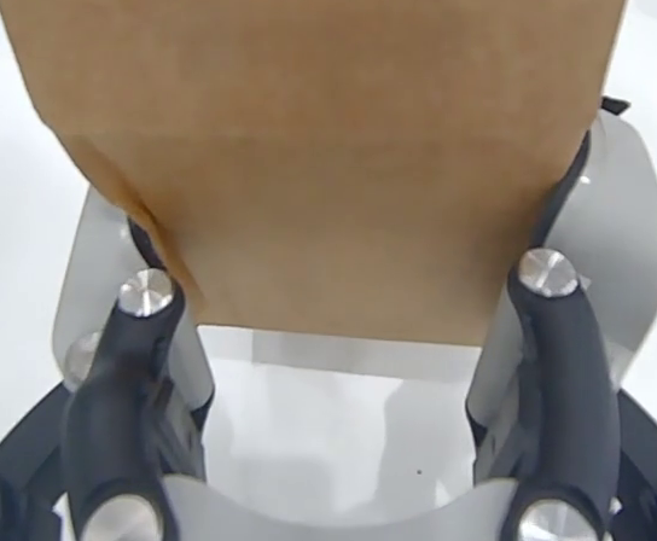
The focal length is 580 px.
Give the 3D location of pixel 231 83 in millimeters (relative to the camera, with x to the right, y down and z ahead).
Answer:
(-14, -24, 73)

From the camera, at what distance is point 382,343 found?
0.194 meters

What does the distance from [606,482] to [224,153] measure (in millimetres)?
63

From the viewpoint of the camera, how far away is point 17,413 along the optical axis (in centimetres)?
19.1

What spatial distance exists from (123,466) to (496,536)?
0.134 ft

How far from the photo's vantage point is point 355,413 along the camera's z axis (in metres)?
0.188

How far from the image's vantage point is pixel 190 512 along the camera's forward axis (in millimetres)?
68

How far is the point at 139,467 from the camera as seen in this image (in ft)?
0.233

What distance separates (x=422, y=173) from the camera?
0.084m

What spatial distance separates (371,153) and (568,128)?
27 mm

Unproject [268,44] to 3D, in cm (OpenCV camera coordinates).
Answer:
(-0.8, -2.7, 6.7)

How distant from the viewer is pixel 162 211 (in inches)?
3.84

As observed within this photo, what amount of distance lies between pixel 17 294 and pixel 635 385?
0.202m

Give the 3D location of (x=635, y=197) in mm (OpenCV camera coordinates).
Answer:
(43, -10, 80)

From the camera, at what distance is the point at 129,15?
0.215ft

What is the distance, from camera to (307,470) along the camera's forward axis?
0.604 feet

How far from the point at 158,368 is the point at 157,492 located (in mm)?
19

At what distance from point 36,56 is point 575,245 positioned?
0.077 m
